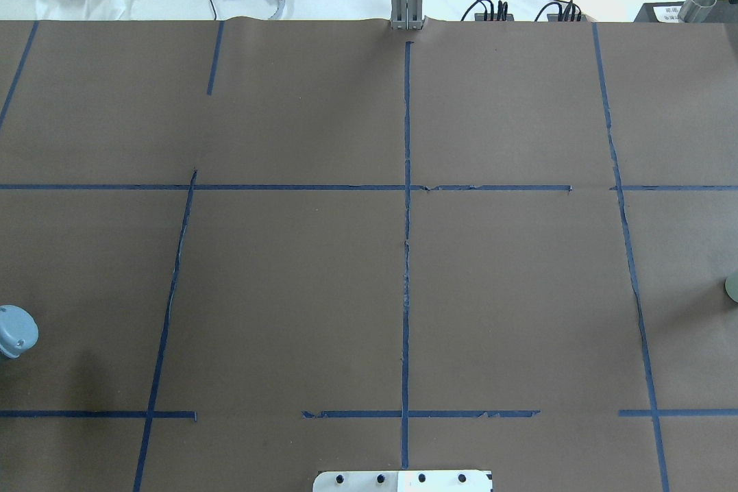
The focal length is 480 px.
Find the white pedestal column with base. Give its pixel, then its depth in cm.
(366, 480), 71.0 cm
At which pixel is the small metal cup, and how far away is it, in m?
(690, 11), 1.078 m
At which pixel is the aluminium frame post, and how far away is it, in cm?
(406, 14), 99.0 cm
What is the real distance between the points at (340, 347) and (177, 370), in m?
0.27
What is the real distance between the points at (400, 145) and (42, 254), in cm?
66.8
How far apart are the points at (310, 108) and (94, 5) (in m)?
0.68
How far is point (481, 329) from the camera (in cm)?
80.1
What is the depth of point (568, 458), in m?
0.74
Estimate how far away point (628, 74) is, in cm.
99.0
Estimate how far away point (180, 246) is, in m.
0.85
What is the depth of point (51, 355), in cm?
78.7
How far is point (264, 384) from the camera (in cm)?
77.0
